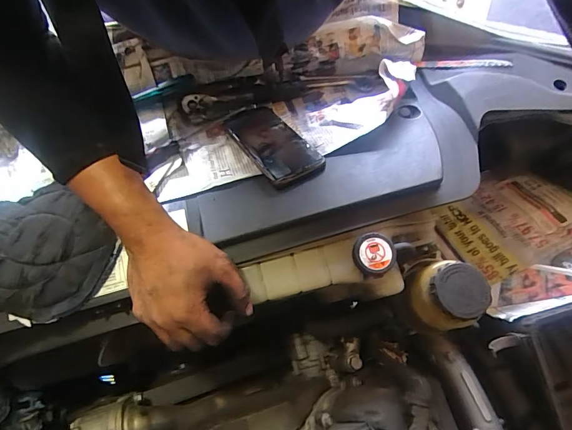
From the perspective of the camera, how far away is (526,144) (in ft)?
1.985

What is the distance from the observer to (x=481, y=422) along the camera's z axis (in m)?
0.536

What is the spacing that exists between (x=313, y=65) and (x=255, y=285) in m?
0.373

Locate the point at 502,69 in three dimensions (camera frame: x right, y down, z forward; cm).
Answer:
(33.3, -22.5, 57.1)

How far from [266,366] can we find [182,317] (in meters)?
0.348

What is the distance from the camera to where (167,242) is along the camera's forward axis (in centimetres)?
38.3

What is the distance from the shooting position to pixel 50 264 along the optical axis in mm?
425

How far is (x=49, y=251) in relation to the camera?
43.4cm

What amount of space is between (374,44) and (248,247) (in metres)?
0.390

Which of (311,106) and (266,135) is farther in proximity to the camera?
(311,106)

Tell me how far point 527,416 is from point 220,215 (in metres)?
0.546

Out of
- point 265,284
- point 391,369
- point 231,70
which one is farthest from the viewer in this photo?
point 231,70

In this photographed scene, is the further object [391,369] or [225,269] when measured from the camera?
[391,369]

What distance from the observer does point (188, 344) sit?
1.304ft

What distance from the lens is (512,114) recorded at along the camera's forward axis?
0.521 metres

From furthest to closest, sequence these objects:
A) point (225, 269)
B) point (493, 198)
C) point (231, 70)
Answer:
point (493, 198), point (231, 70), point (225, 269)

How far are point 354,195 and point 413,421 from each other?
0.909 feet

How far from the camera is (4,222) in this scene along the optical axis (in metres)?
0.453

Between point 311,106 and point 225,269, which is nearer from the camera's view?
point 225,269

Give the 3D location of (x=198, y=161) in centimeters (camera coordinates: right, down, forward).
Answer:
(-12.2, -7.4, 51.5)

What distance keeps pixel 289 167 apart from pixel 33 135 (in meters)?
0.290

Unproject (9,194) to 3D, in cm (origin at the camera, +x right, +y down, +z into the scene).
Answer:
(-37.7, -2.8, 50.4)

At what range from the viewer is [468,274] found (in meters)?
0.438
